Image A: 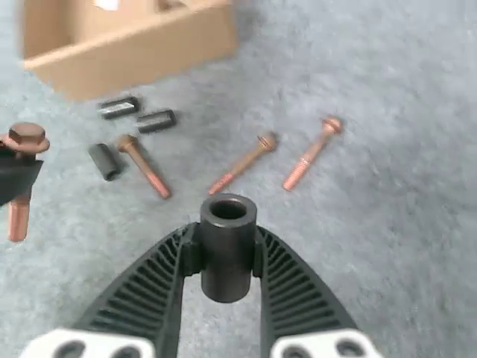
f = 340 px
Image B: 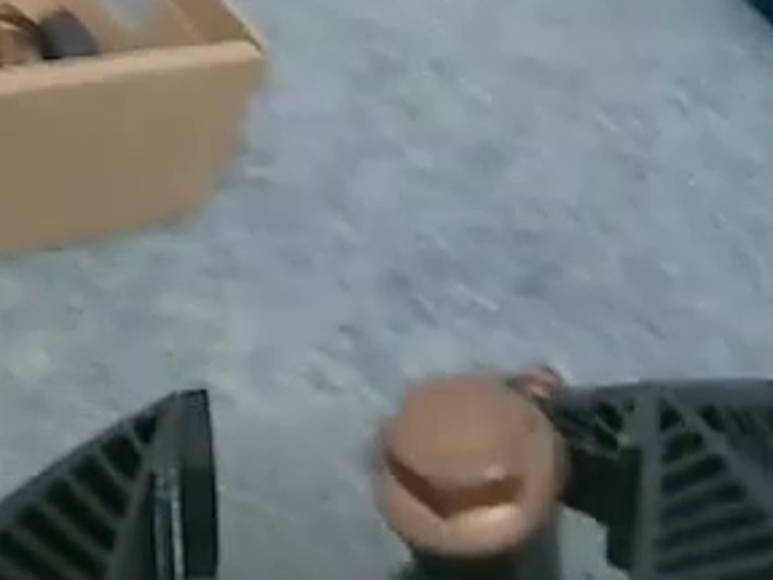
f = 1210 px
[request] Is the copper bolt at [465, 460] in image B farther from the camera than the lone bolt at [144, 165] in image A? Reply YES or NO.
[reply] NO
